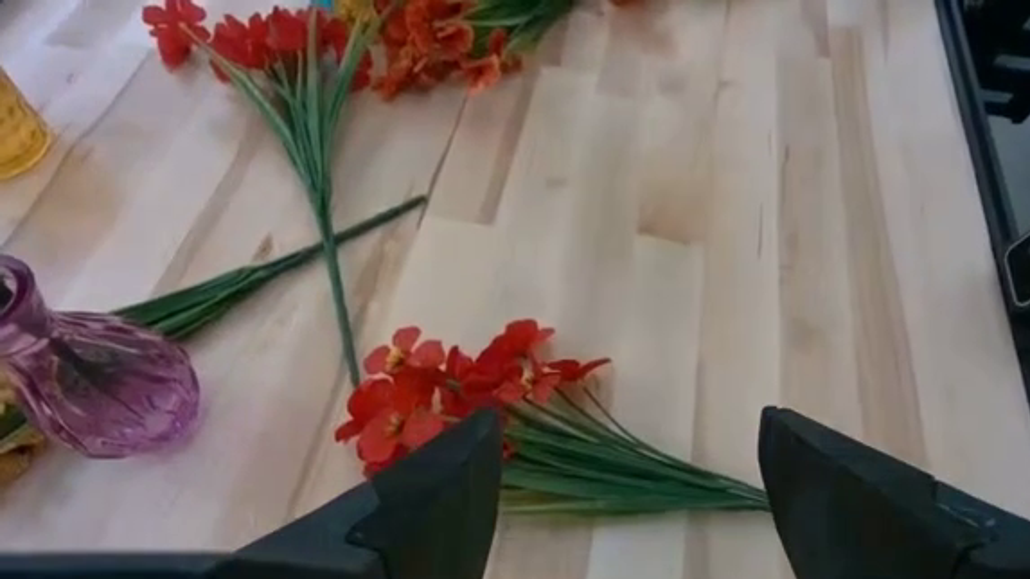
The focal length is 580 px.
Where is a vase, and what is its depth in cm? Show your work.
Pixel: (101, 376)
Edges: (48, 434), (112, 315)
Apparent size = √((112 - 48)² + (434 - 315)²) = 135 px
Physical size ≈ 5.2 cm
Distance from the camera = focal length × physical size / apparent size = 580 × 5.2 / 135 = 22.3 cm
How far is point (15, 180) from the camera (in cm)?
35.2
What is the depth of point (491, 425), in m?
0.095
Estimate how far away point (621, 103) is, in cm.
41.8
